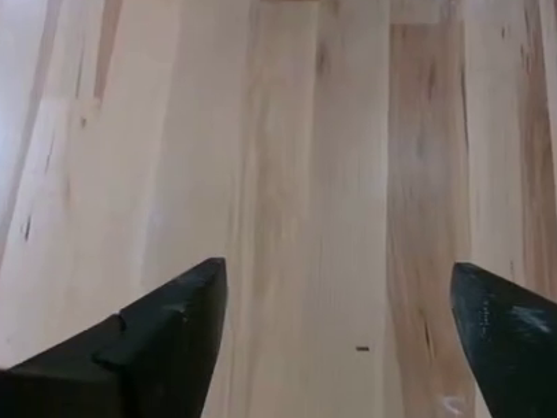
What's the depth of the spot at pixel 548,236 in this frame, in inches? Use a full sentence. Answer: The camera sees the spot at pixel 548,236 at a depth of 8.5 inches.
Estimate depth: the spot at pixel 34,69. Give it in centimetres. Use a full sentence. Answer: The estimated depth of the spot at pixel 34,69 from the camera is 30.1 centimetres.
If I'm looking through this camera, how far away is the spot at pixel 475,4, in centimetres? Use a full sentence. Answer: The camera is separated from the spot at pixel 475,4 by 25.7 centimetres.
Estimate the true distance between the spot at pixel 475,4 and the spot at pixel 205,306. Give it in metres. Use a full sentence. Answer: Measured in 3D, the distance from the spot at pixel 475,4 to the spot at pixel 205,306 is 0.256 metres.
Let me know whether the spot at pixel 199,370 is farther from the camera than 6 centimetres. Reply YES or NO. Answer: YES
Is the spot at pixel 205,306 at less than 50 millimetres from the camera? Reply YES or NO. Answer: NO
